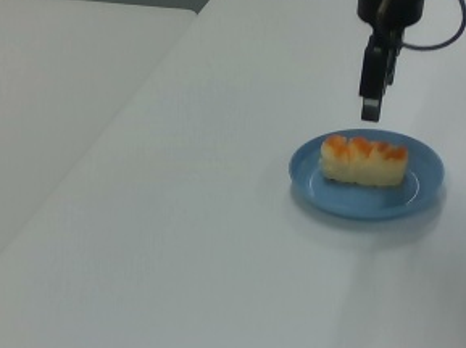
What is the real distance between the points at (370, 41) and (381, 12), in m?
0.051
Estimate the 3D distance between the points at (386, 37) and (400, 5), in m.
0.041
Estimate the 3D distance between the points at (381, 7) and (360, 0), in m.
0.031
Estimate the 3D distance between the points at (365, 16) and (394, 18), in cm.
3.4
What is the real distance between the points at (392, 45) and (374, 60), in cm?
4.9
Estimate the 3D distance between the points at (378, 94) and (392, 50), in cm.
5.9
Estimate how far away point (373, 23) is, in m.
1.114
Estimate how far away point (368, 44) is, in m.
1.147
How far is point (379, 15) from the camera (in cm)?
110.5
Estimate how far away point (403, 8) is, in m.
1.095
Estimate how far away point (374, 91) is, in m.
1.126
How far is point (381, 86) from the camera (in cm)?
111.7
